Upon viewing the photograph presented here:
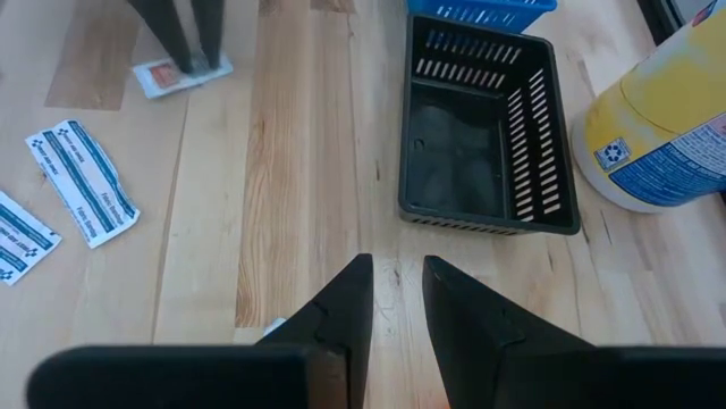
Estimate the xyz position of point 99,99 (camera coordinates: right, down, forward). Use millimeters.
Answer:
(-183, -74, 252)

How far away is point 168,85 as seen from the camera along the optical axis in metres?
0.265

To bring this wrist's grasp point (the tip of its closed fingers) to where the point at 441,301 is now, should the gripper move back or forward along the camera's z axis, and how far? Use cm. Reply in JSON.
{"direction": "back", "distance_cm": 2.3}

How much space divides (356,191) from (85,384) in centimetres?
22.8

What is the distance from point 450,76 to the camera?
301mm

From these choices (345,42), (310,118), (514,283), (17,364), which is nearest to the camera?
(17,364)

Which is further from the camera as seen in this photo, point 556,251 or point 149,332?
point 556,251

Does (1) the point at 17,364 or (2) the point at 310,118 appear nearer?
(1) the point at 17,364

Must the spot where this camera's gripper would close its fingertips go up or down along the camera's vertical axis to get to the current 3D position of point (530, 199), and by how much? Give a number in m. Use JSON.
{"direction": "up", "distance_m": 0.024}

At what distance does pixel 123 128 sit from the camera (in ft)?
0.812

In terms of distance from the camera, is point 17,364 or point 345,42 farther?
point 345,42

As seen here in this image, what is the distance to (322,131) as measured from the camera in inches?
10.79

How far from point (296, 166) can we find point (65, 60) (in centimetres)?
18.0

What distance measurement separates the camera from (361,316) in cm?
7.2

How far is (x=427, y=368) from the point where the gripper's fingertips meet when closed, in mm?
144

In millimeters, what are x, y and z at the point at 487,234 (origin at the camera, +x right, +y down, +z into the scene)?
(89, 20, 266)

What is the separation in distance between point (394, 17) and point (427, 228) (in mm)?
200

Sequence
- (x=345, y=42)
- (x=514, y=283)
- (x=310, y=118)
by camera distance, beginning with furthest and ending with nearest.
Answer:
(x=345, y=42) > (x=310, y=118) > (x=514, y=283)

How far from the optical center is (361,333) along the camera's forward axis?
72mm

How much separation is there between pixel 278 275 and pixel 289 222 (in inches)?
1.41

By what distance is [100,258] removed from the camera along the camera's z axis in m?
0.215

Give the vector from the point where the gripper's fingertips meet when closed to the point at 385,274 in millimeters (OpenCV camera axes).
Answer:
(4, 26, 133)

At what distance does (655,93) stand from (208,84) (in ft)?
1.003

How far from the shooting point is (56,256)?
212 mm

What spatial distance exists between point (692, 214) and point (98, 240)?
1.461 feet

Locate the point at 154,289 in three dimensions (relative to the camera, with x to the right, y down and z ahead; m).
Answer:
(-0.122, 0.048, 0.214)

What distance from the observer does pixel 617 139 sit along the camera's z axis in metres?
0.264
